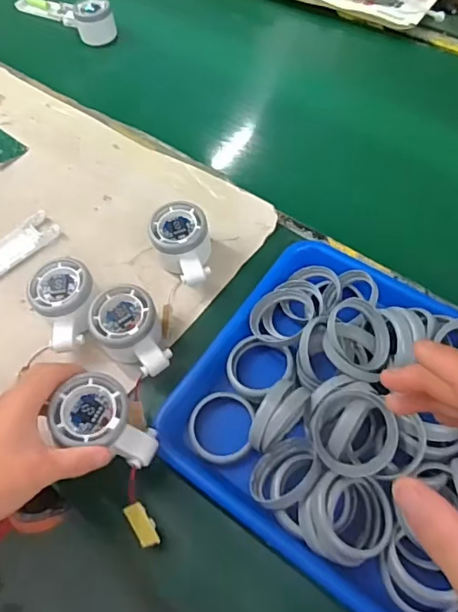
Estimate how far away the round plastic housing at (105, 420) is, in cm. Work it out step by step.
Edges: (42, 414), (157, 446)
Physical size ~ 9.2 cm
Size in pixels = sqrt((157 - 42)**2 + (446 - 414)**2) = 119 px
Focal length ~ 510 px
Distance = focal length * physical size / size in pixels = 510 * 9.2 / 119 = 39.4 cm
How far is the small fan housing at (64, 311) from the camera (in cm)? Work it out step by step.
Edges: (59, 258), (59, 352)
Physical size ~ 8.7 cm
Size in pixels = 352 - 258 = 94 px
Distance = focal length * physical size / size in pixels = 510 * 8.7 / 94 = 47.2 cm
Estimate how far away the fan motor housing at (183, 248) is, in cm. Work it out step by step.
Edges: (185, 201), (185, 284)
Physical size ~ 8.3 cm
Size in pixels = 284 - 201 = 83 px
Distance = focal length * physical size / size in pixels = 510 * 8.3 / 83 = 51.0 cm
